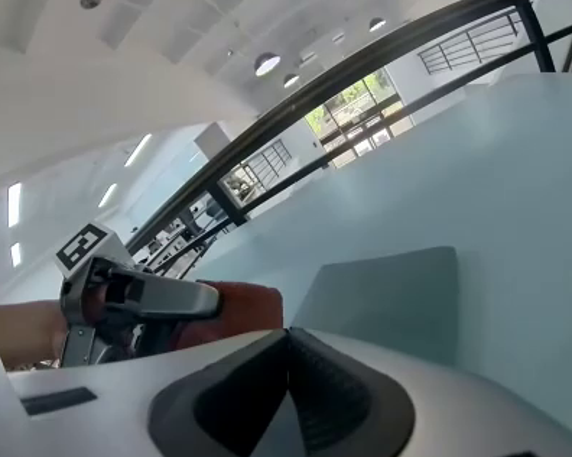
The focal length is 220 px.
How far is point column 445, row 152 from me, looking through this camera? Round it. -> 12 in
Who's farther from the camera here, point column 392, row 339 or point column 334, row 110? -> Point column 334, row 110
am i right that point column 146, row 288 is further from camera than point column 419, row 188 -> No
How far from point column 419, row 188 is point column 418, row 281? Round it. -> 7 in
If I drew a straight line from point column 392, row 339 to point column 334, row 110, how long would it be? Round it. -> 262 in
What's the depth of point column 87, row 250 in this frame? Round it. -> 6 in
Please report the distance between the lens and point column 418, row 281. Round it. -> 7 in
